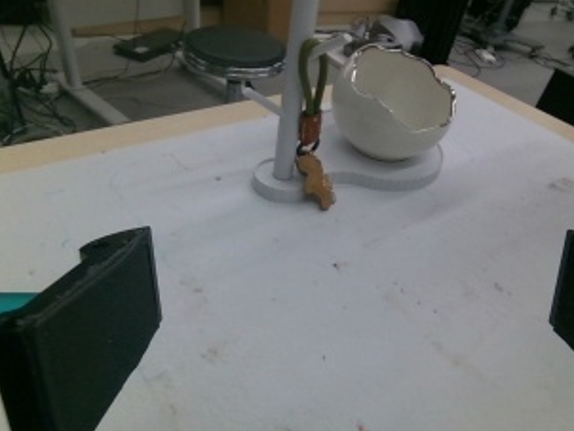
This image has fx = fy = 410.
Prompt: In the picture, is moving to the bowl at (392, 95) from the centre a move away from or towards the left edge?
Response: away from

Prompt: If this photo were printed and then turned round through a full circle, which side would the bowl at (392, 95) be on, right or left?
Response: right

